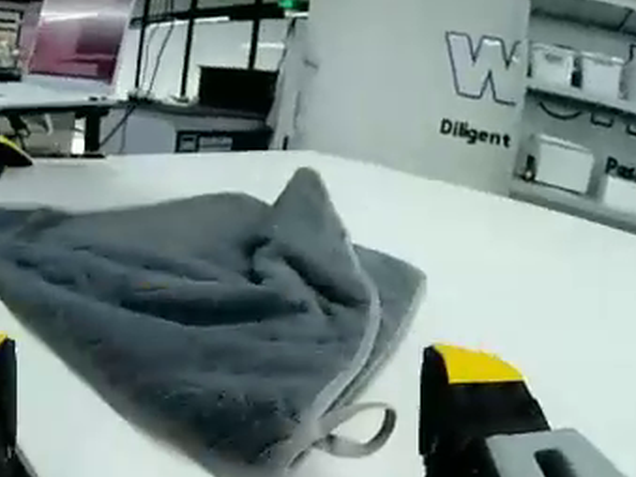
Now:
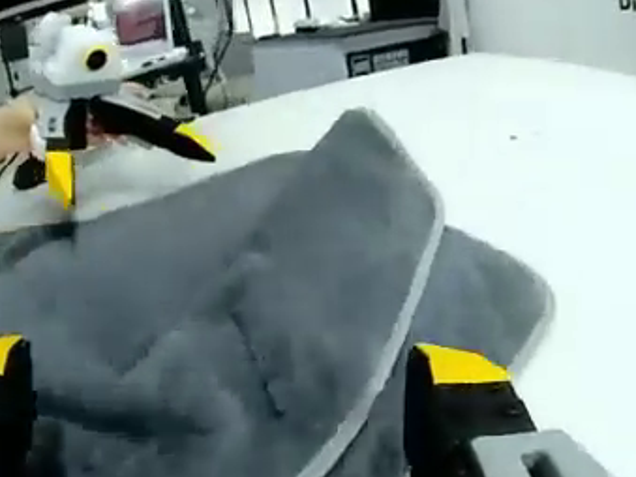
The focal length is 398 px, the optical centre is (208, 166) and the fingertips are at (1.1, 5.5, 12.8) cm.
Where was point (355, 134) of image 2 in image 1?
[310, 184]
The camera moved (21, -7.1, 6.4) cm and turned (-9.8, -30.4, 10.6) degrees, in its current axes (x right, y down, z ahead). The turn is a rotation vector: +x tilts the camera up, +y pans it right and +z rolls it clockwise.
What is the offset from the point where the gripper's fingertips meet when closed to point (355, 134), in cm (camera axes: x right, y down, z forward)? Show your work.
Match in image 1: (310, 184)
Lens distortion: small
Without the rotation = (310, 184) rotated by (9.8, 30.4, -10.6) degrees = (601, 56)
Parallax in x = 601 − 355 = 246 px
Pixels from centre = 601 − 208 = 393 px
Depth = (focal length × move right − pixels from centre × move ahead) / parallax = (398 × 21 − 393 × 6.4) / 246 = (8358 − 2515.2) / 246 = 5842.8 / 246 = 23.8 cm
Right of the camera ≈ 9.2 cm
Down from the camera ≈ -2.0 cm
Offset = (right, down, depth) − fingertips = (9.2, -2.0, 23.8) − (1.1, 5.5, 12.8) = (8.1, -7.5, 11.0) cm
Between the fingers? no
